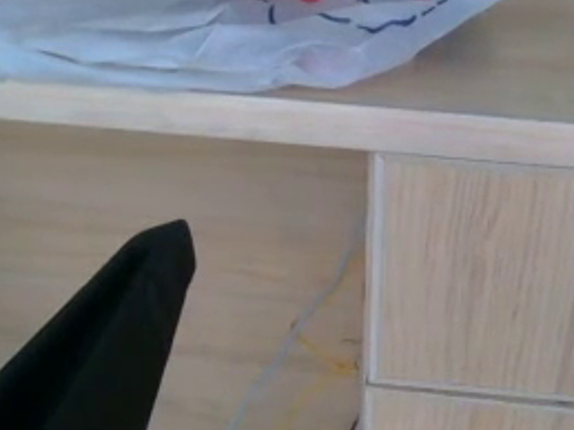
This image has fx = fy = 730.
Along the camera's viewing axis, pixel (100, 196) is 883 millimeters out.
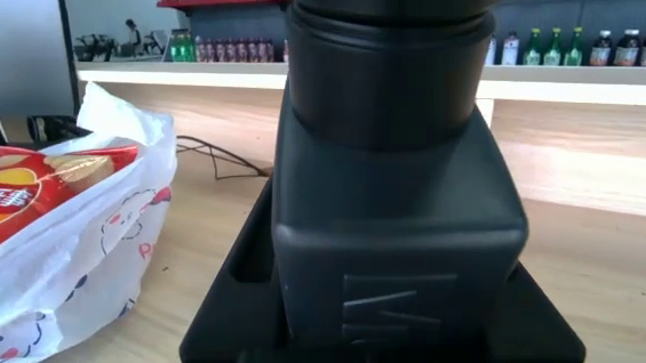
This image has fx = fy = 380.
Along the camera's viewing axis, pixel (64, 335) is 277 millimeters out.
